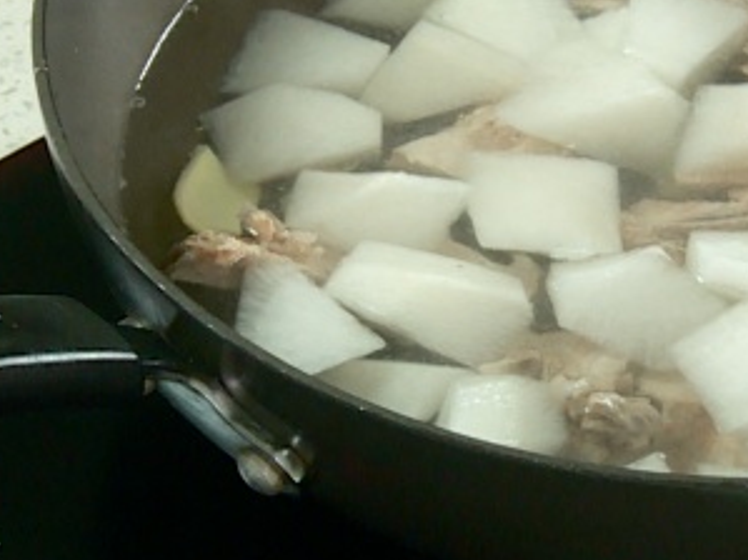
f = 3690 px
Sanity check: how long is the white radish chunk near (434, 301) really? About 0.041 m.
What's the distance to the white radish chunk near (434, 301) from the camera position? About 0.739 m.
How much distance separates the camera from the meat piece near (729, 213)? About 0.768 m.
